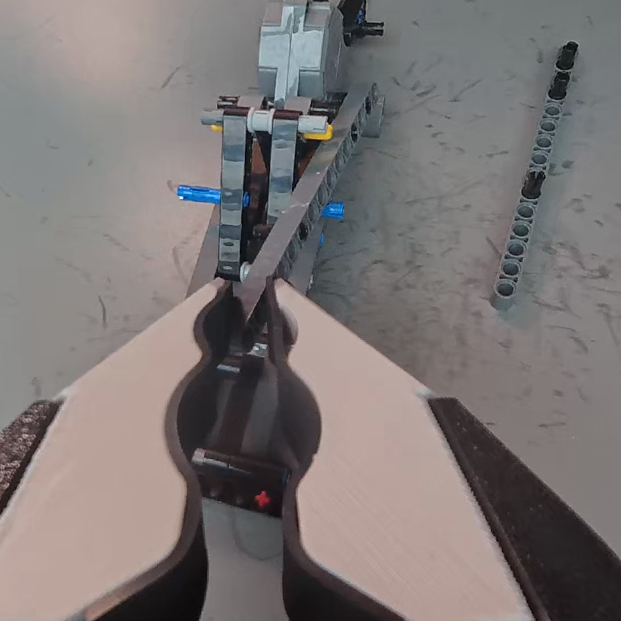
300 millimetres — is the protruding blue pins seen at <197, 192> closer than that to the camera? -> Yes
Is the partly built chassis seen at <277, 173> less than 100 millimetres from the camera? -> No
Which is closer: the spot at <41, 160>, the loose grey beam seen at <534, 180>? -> The loose grey beam seen at <534, 180>
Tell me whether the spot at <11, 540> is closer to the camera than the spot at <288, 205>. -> Yes
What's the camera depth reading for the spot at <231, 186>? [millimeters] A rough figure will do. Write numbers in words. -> One hundred eighty-six millimetres
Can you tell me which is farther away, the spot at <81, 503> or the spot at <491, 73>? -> The spot at <491, 73>
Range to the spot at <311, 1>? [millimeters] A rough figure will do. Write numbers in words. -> Two hundred millimetres
